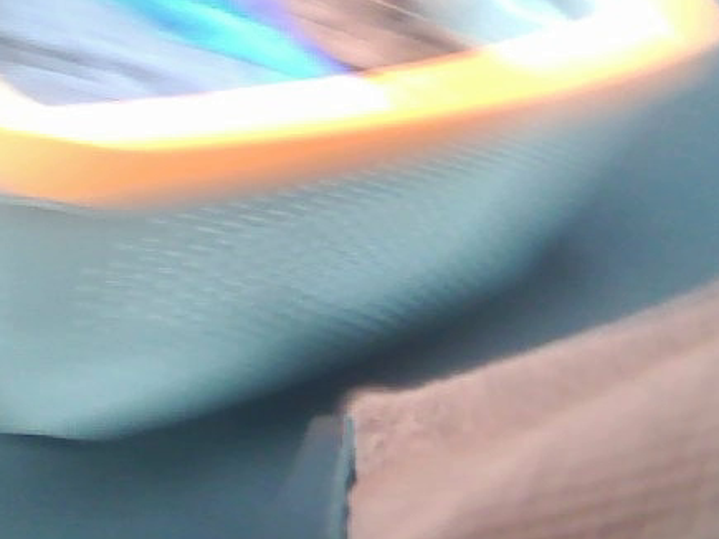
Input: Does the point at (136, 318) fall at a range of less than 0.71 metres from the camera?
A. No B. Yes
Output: B
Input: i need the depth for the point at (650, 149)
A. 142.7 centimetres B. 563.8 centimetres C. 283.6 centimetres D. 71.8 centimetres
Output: D
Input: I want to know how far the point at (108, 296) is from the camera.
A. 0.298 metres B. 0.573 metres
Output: A
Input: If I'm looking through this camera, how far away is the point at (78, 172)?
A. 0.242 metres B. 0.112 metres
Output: A
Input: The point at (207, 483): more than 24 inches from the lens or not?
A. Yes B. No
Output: B
